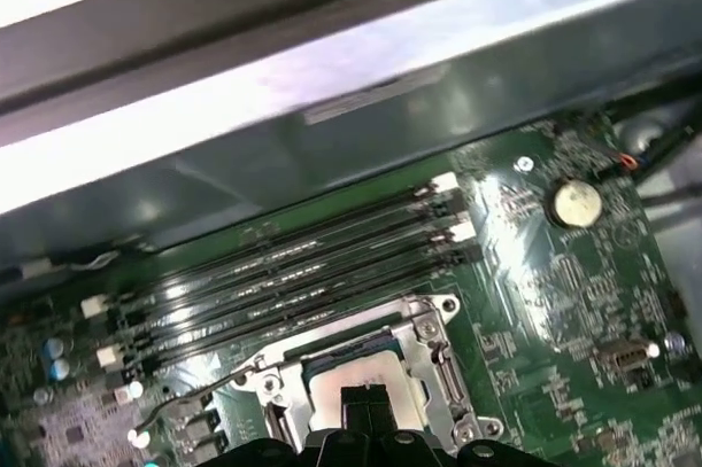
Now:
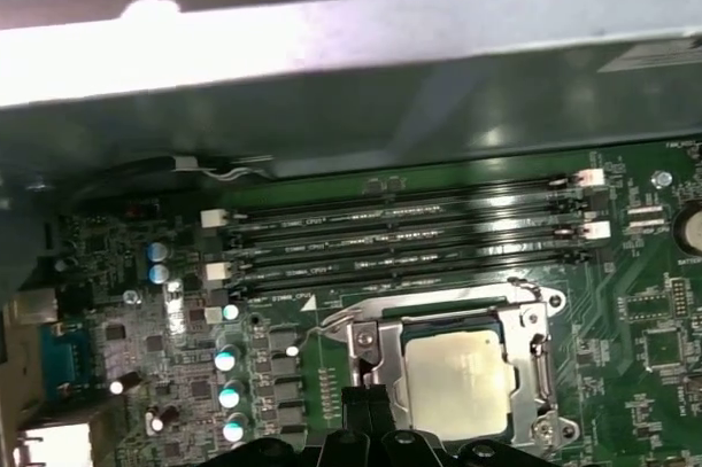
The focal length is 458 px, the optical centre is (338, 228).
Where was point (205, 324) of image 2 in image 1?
[117, 405]
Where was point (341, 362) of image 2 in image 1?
[256, 411]
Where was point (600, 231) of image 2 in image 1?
[466, 231]
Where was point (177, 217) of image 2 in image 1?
[71, 309]
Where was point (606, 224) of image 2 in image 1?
[468, 224]
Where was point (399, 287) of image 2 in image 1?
[295, 327]
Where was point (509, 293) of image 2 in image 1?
[401, 308]
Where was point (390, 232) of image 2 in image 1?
[273, 277]
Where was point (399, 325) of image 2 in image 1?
[298, 365]
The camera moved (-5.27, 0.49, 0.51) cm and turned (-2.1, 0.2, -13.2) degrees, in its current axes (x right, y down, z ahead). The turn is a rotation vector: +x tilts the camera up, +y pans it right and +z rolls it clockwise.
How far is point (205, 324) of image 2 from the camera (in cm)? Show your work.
Match in image 1: (117, 405)
Lens distortion: small
With the camera's turn undone = (117, 405) rotated by (2.1, -0.2, 13.2) degrees = (85, 332)
Parallax in x = 85 - 205 = -120 px
Pixels from centre = 85 - 338 = -253 px
Depth = (focal length * move right - pixels from centre * move ahead) / parallax = (458 * (-5.27) - (-253) * 0.51) / (-120) = (-2413.66 - (-129.03)) / (-120) = -2284.63 / (-120) = 19.0 cm
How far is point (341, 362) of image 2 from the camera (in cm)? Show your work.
Match in image 1: (256, 411)
Lens distortion: small
With the camera's turn undone = (256, 411) rotated by (2.1, -0.2, 13.2) degrees = (218, 369)
Parallax in x = 218 - 341 = -123 px
Pixels from centre = 218 - 338 = -120 px
Depth = (focal length * move right - pixels from centre * move ahead) / parallax = (458 * (-5.27) - (-120) * 0.51) / (-123) = (-2413.66 - (-61.2)) / (-123) = -2352.46 / (-123) = 19.1 cm
